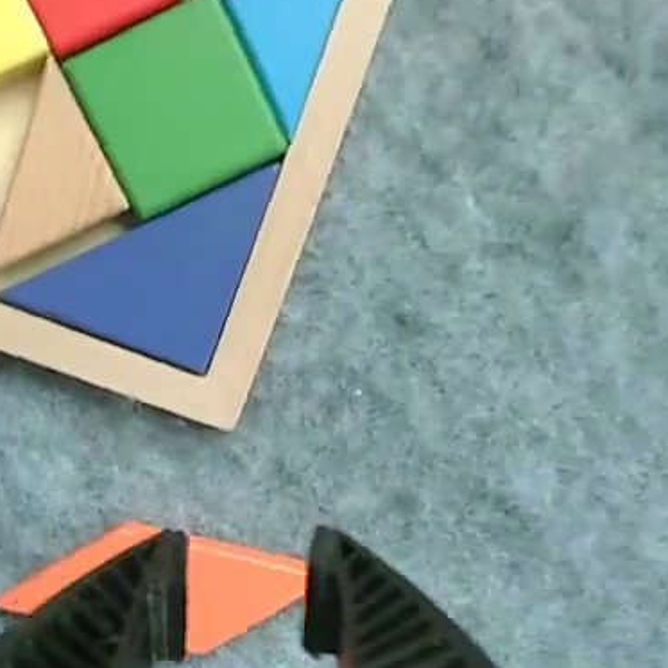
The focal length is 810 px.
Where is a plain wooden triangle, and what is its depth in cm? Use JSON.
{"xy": [65, 188], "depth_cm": 16.5}
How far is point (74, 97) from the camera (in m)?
0.164
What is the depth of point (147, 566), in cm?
11.5
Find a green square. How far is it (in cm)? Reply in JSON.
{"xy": [176, 106], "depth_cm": 16.3}
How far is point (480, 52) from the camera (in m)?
0.174
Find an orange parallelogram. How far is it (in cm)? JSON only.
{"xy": [240, 586], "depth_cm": 17.9}
